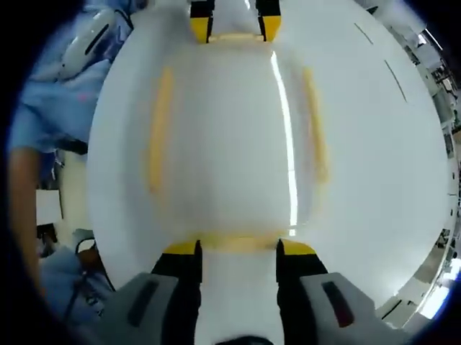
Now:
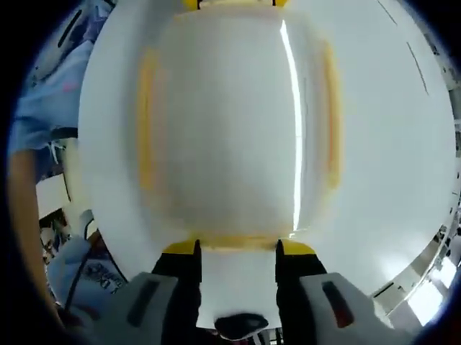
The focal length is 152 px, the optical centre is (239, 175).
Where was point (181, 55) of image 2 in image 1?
[193, 80]
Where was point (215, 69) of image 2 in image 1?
[220, 92]
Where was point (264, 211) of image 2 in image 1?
[263, 210]
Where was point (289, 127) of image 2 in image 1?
[279, 136]
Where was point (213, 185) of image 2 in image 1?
[217, 185]
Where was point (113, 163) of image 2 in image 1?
[123, 166]
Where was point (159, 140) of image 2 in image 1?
[171, 146]
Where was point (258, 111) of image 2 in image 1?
[254, 124]
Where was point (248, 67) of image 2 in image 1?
[246, 91]
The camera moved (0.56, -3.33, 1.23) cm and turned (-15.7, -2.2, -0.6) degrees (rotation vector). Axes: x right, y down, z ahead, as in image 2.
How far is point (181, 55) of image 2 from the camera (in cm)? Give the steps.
Same point in image 1: (193, 80)
Lens distortion: too large to triangulate
Estimated depth ≈ 8.8 cm
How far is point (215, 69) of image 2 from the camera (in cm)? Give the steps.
Same point in image 1: (220, 92)
Lens distortion: too large to triangulate
Estimated depth ≈ 9.2 cm
